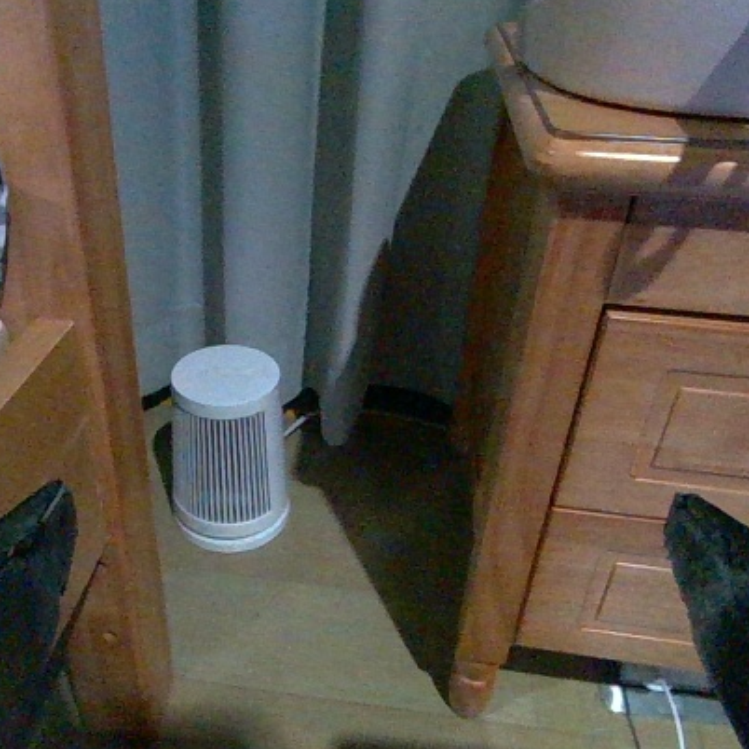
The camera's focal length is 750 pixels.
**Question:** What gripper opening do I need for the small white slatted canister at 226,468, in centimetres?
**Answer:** around 11.5 centimetres

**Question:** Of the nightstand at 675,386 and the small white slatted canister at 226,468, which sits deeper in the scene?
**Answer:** the small white slatted canister

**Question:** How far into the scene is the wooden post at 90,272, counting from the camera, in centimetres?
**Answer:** around 39.8 centimetres

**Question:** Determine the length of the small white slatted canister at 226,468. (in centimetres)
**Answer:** around 22.4 centimetres

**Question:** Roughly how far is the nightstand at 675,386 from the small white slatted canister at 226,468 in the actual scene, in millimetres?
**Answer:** around 469 millimetres

